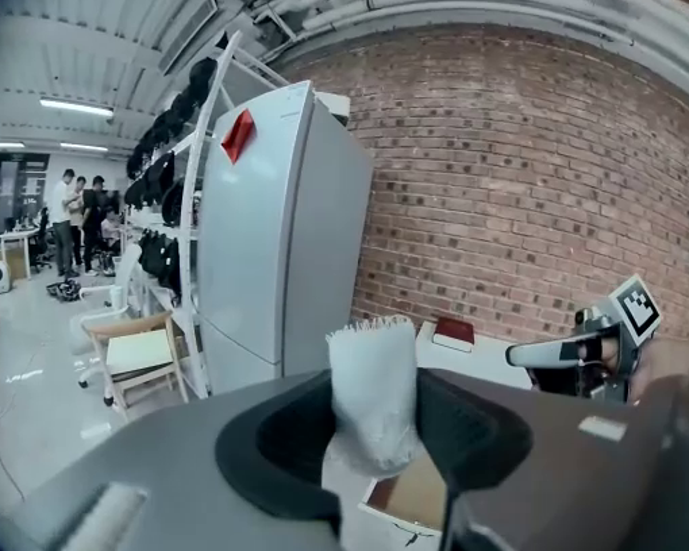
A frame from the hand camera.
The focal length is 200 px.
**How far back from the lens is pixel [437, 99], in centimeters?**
78.3

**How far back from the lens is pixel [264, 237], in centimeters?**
56.1

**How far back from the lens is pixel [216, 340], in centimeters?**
78.8

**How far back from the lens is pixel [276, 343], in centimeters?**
61.5

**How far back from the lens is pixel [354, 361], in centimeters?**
9.6

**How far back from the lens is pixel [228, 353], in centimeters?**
75.0

